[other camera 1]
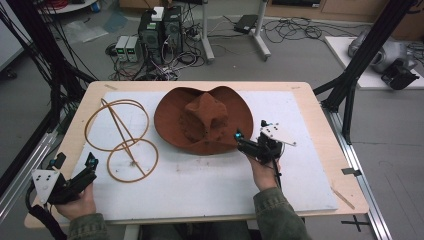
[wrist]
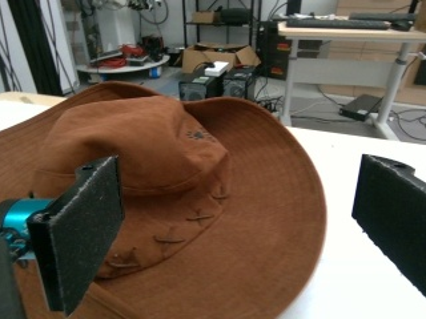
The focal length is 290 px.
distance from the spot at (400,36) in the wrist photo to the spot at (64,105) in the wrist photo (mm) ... 1334
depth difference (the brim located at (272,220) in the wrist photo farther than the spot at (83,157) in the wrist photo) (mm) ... 72
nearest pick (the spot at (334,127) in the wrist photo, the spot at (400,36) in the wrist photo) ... spot at (400,36) in the wrist photo
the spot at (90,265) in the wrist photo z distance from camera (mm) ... 78
